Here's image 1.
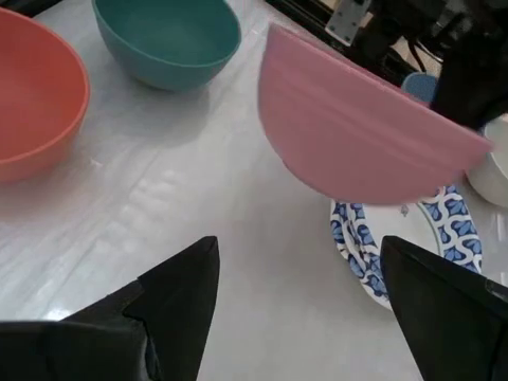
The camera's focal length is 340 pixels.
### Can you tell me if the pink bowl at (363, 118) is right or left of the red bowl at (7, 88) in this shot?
Right.

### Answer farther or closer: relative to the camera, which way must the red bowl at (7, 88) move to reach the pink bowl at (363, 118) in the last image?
Closer.

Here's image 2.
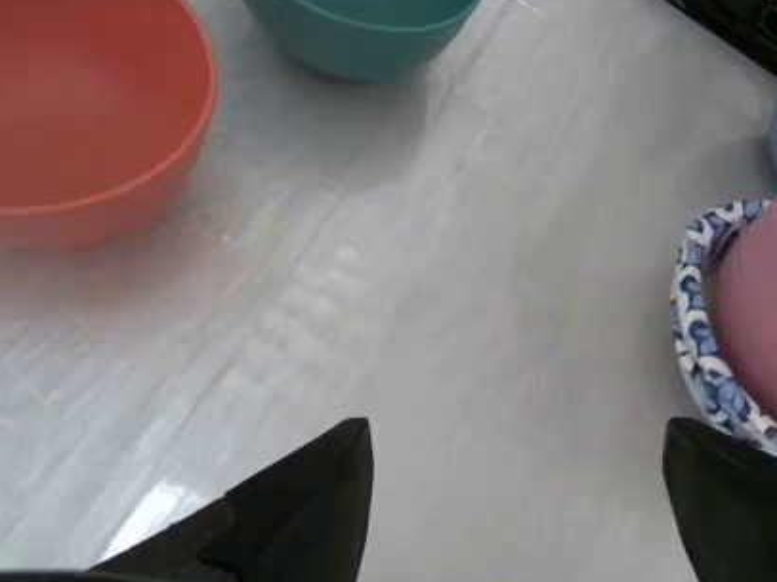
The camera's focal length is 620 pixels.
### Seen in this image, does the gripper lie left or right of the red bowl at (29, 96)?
Right.

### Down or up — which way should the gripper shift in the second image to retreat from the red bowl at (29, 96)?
Down.

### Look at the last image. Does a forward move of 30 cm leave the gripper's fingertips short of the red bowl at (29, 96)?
No.

